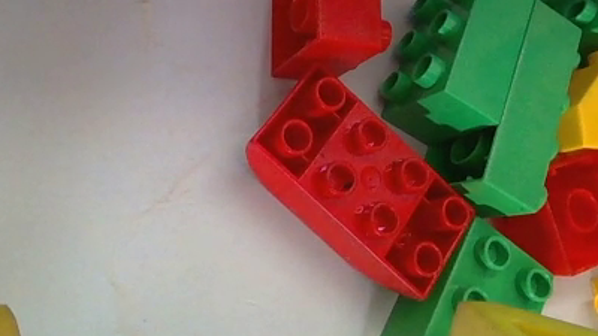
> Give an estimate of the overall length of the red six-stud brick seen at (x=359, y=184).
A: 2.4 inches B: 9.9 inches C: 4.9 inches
A
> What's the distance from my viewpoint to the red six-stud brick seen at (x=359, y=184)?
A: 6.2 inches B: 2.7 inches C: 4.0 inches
A
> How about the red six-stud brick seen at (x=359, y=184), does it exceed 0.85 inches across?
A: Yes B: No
A
